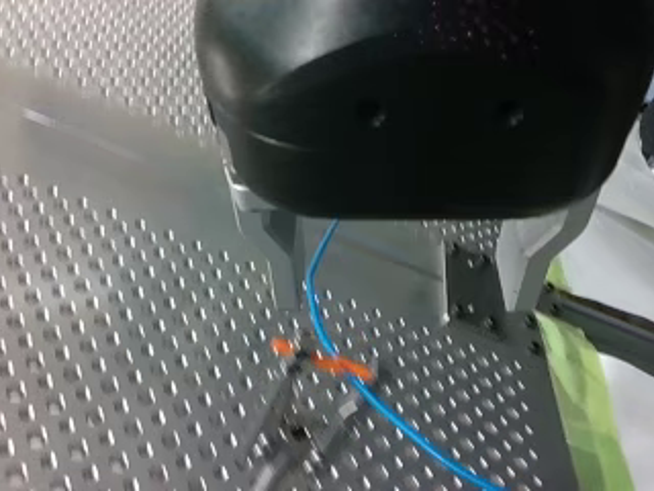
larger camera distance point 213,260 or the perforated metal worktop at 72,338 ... point 213,260
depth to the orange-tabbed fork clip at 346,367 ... 40.8 centimetres
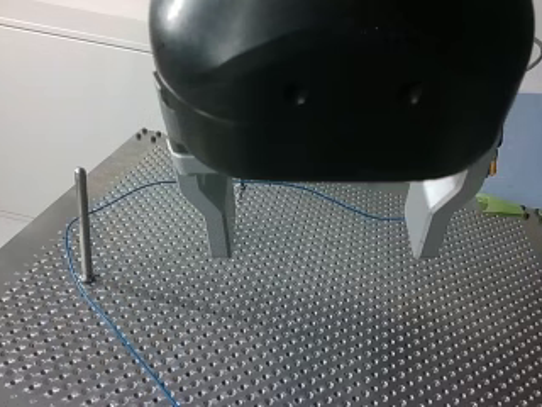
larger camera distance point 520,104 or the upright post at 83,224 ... point 520,104
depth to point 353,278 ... 73.2 centimetres
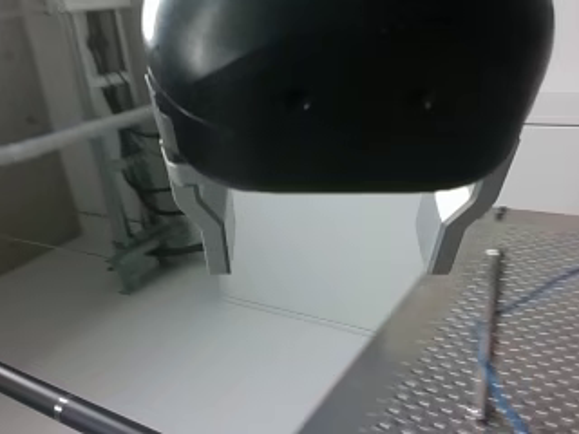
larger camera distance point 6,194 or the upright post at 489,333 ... point 6,194
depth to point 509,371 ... 51.2 centimetres
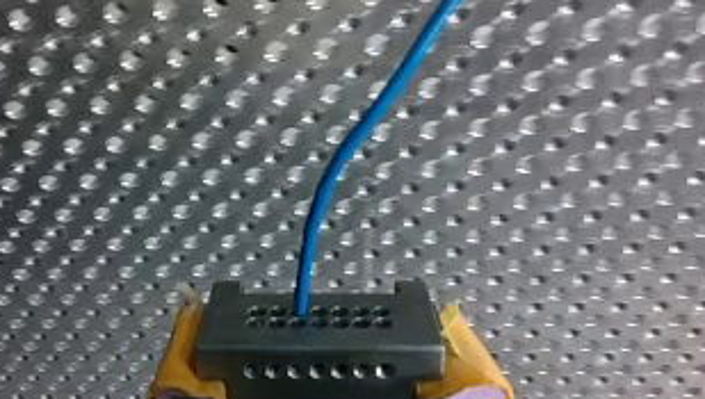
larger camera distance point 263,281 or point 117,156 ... point 263,281
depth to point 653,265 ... 33.7 centimetres
